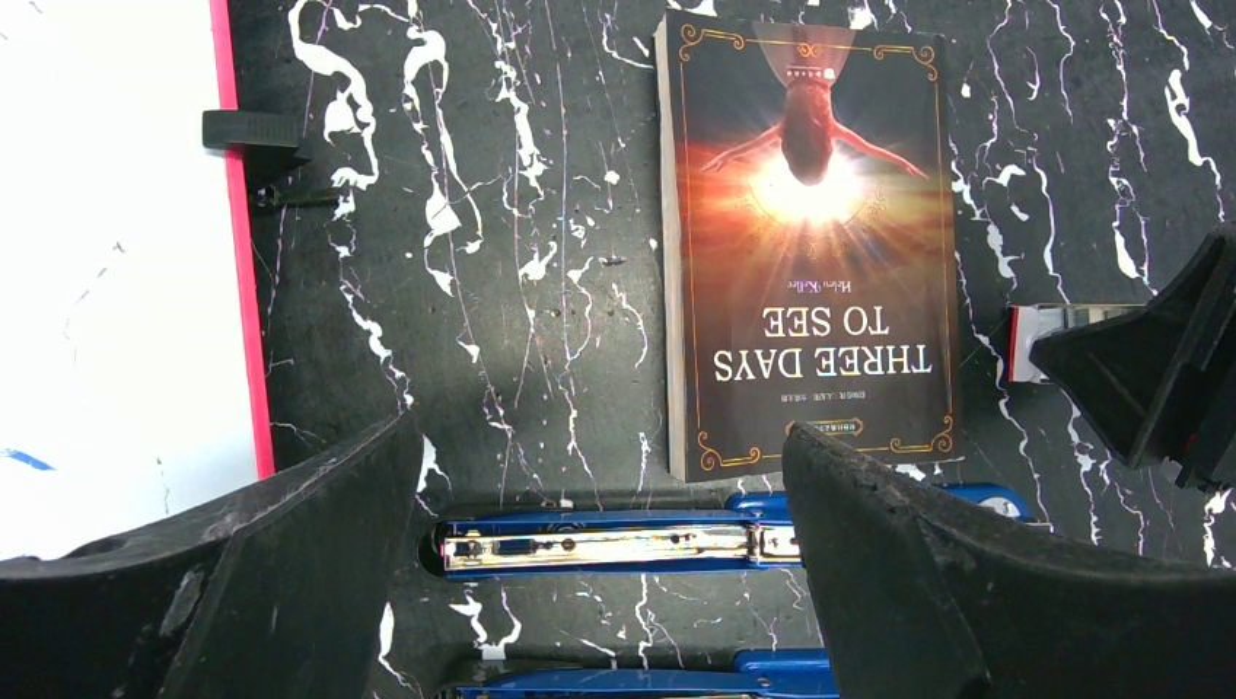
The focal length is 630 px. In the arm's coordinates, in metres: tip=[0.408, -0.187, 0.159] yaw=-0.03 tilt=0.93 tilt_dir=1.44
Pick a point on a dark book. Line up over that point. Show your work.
Dark book: at (805, 141)
Where the gripper would land: (559, 409)
Gap right in the picture ≈ 0.112 m
Gap up in the picture ≈ 0.125 m
Picture right, in the arm's axes = (cos(yaw), sin(yaw)) = (cos(-0.03), sin(-0.03)) = (1.000, -0.030)
Picture up, in the arm's axes = (-sin(yaw), cos(yaw)) = (0.030, 1.000)
Move = gap right × picture right + gap up × picture up = 0.112 × (1.000, -0.030) + 0.125 × (0.030, 1.000) = (0.116, 0.122) m
Target = tip + move = (0.408, -0.187) + (0.116, 0.122) = (0.524, -0.065) m
Distance to move = √(0.116² + 0.122²) = 0.168 m
Lined up already (within 0.02 m)? 0.168 ≥ 0.02, so no
